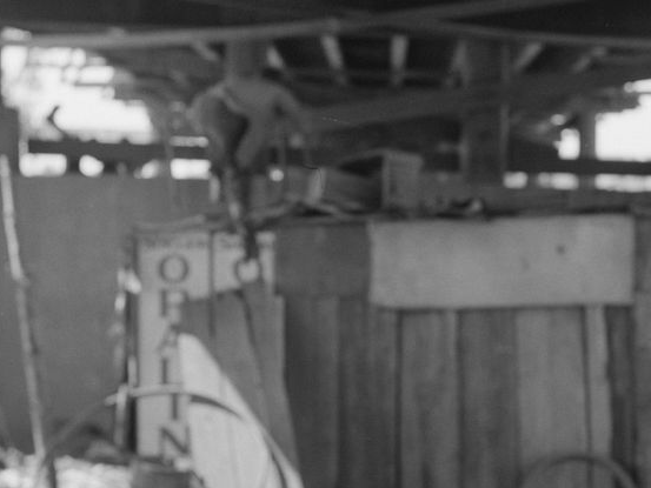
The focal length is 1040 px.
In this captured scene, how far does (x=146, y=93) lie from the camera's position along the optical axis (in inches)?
495

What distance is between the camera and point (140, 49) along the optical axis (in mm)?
9967

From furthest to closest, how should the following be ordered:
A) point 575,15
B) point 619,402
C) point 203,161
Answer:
point 203,161 → point 575,15 → point 619,402

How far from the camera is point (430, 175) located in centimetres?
1021

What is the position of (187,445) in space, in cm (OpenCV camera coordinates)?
(-103, 151, 786)

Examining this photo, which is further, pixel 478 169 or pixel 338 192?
pixel 478 169

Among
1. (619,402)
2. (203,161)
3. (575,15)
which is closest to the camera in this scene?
(619,402)

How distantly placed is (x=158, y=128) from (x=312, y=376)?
685 centimetres

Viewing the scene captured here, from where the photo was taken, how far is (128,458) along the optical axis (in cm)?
786

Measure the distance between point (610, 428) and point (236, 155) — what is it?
11.1 ft

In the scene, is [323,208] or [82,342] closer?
[323,208]

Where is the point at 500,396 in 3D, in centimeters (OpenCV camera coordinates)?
(123, 107, 722)

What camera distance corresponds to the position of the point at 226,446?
23.3 feet

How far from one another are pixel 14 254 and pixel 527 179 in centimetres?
1094

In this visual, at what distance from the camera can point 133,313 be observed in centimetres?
792

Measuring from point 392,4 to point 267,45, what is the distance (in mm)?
1857

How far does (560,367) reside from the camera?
715cm

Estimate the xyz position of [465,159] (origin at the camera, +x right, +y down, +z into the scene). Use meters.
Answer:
(1.33, -0.81, 9.91)

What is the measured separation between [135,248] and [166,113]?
11.5 feet

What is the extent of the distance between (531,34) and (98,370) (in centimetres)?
503

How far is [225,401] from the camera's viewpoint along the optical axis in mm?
7167

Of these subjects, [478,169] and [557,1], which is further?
[478,169]

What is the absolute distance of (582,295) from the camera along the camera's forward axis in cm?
713
